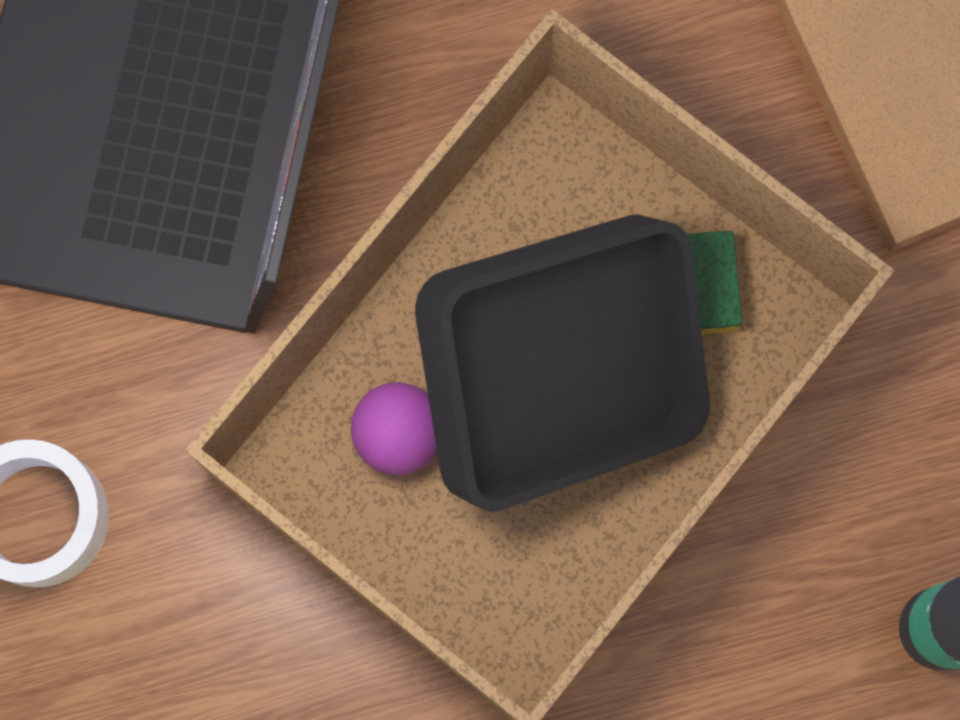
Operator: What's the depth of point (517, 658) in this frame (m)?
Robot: Roughly 1.59 m.
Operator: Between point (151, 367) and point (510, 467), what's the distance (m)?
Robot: Roughly 0.28 m.
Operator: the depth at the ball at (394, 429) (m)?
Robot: Roughly 1.56 m.
